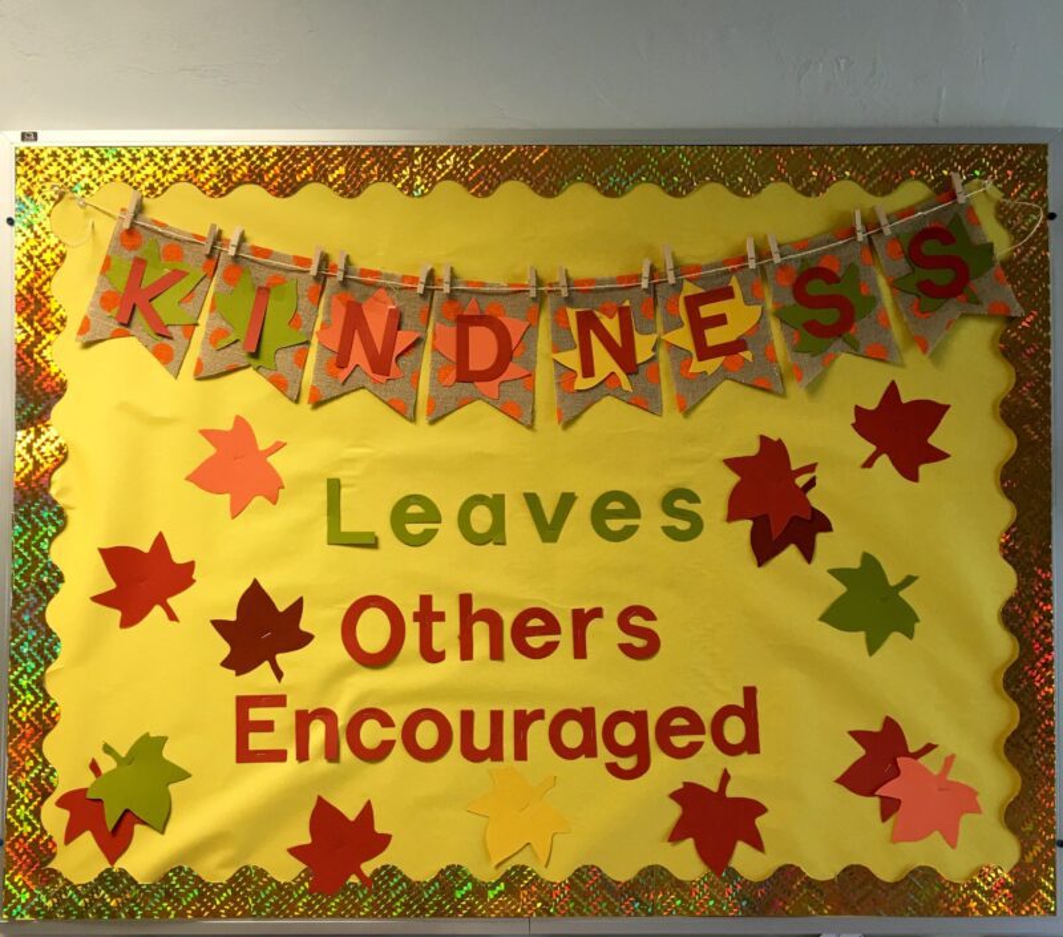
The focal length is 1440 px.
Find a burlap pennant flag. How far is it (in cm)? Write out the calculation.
Position in the image: (150, 290)
Opposite edges: (136, 338), (170, 227)
Size in the image = sqrt((170 - 136)^2 + (338 - 227)^2) = 116 px
Real size ≈ 15.6 cm
Depth = focal length * real size / size in the image = 1440 * 15.6 / 116 = 193.7 cm
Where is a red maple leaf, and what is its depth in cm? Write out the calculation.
Position in the image: (144, 581)
Opposite edges: (92, 600), (194, 562)
Size in the image = sqrt((194 - 92)^2 + (600 - 562)^2) = 109 px
Real size ≈ 14.5 cm
Depth = focal length * real size / size in the image = 1440 * 14.5 / 109 = 191.6 cm
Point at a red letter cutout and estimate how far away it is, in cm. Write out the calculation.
Position in the image: (146, 297)
Opposite edges: (142, 258), (148, 326)
Size in the image = sqrt((148 - 142)^2 + (326 - 258)^2) = 68 px
Real size ≈ 9.1 cm
Depth = focal length * real size / size in the image = 1440 * 9.1 / 68 = 192.7 cm
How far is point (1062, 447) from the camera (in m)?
1.945
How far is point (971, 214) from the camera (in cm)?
195.2
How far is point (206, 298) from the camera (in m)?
1.938
